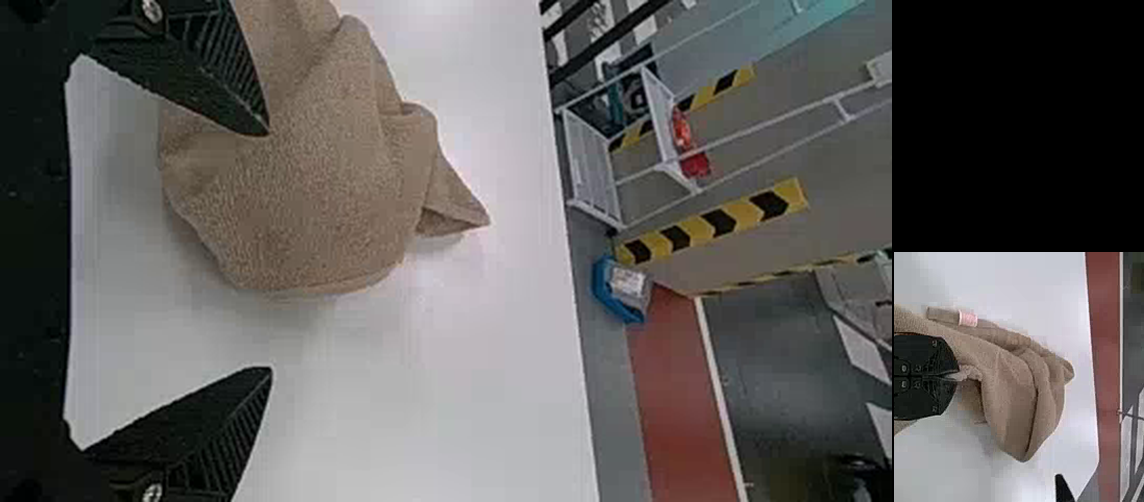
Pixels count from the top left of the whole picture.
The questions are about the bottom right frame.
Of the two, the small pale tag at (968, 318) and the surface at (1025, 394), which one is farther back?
surface at (1025, 394)
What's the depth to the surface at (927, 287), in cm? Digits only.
28.4
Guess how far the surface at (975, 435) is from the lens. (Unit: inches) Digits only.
15.0
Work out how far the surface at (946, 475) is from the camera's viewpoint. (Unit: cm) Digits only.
35.3
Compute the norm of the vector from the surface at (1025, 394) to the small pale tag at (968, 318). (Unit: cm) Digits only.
14.5
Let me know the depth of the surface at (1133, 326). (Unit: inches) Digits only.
129.0
